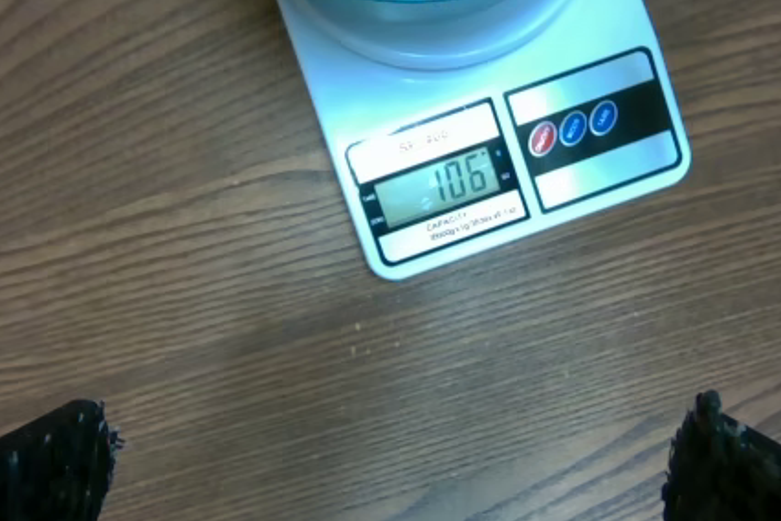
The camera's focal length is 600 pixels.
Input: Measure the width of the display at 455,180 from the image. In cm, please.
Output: 2.1 centimetres
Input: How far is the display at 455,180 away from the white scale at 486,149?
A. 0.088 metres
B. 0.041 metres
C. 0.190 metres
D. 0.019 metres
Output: D
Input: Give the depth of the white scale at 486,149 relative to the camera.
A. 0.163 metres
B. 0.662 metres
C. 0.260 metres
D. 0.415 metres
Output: C
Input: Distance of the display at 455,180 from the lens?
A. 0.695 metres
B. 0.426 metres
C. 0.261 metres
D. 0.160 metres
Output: C
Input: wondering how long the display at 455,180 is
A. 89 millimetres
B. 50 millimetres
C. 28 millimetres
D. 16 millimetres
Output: B
